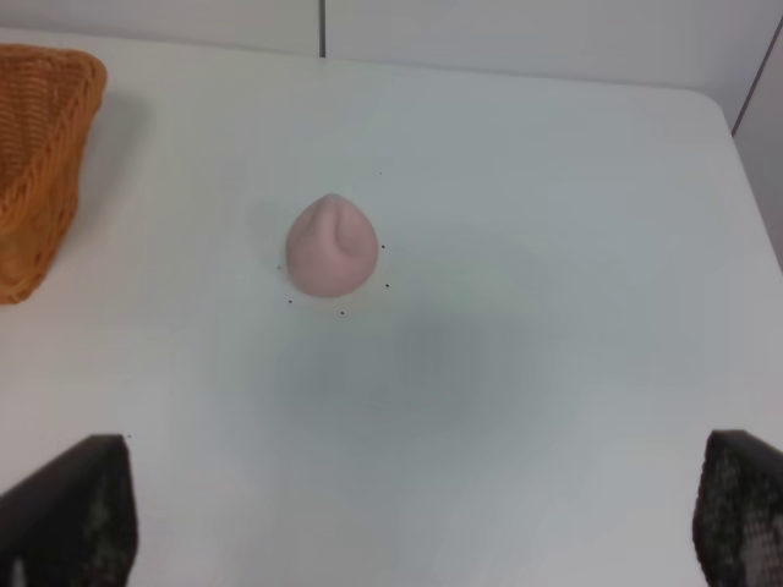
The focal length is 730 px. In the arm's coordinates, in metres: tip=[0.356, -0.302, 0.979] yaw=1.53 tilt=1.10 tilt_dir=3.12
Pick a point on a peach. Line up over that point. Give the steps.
Peach: at (332, 245)
Spot straight below the gripper: below the picture
Gap right in the picture ≈ -0.048 m
Gap up in the picture ≈ 0.280 m
Picture right, in the arm's axes = (cos(yaw), sin(yaw)) = (cos(1.53), sin(1.53)) = (0.041, 0.999)
Picture up, in the arm's axes = (-sin(yaw), cos(yaw)) = (-0.999, 0.041)
Move = gap right * picture right + gap up * picture up = -0.048 * (0.041, 0.999) + 0.280 * (-0.999, 0.041) = (-0.282, -0.036) m
New position = tip + move = (0.356, -0.302) + (-0.282, -0.036) = (0.074, -0.338) m
Length of the move = sqrt((-0.282)^2 + (-0.036)^2) = 0.284 m
Already lined up (within 0.02 m)? 0.284 >= 0.02, so no
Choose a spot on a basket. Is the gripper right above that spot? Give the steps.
Basket: at (37, 160)
Spot straight below the gripper: below the picture
Gap right in the picture ≈ -0.222 m
Gap up in the picture ≈ 0.302 m
Picture right, in the arm's axes = (cos(yaw), sin(yaw)) = (cos(1.53), sin(1.53)) = (0.041, 0.999)
Picture up, in the arm's axes = (-sin(yaw), cos(yaw)) = (-0.999, 0.041)
Move = gap right * picture right + gap up * picture up = -0.222 * (0.041, 0.999) + 0.302 * (-0.999, 0.041) = (-0.311, -0.209) m
New position = tip + move = (0.356, -0.302) + (-0.311, -0.209) = (0.045, -0.511) m
Length of the move = sqrt((-0.311)^2 + (-0.209)^2) = 0.375 m
Lined up (within 0.02 m)? 0.375 >= 0.02, so no
